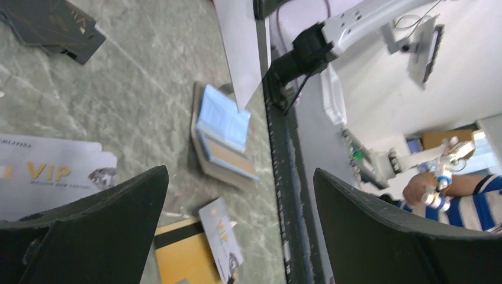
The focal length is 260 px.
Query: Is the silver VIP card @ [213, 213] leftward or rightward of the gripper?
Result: left
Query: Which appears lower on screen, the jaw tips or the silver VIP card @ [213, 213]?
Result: the silver VIP card @ [213, 213]
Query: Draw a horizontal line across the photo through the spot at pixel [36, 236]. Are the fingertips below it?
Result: no
